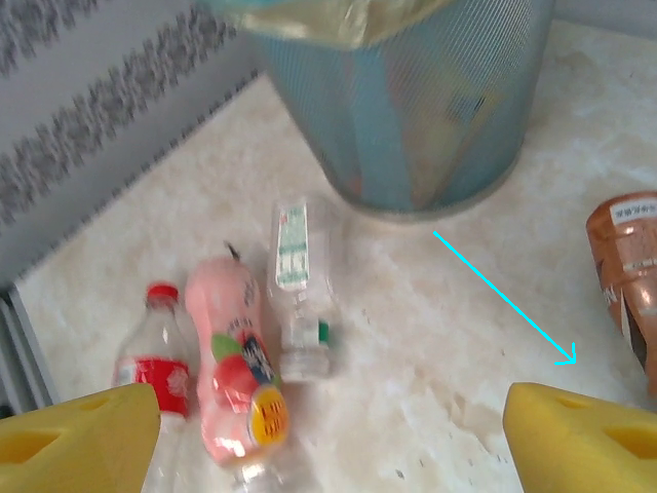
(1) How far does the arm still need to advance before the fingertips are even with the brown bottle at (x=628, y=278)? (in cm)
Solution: 16.4 centimetres
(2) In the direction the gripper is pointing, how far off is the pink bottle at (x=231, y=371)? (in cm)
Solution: 16.6 centimetres
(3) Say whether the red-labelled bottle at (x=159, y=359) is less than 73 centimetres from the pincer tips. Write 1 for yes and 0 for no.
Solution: 1
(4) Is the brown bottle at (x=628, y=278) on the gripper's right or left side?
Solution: Right
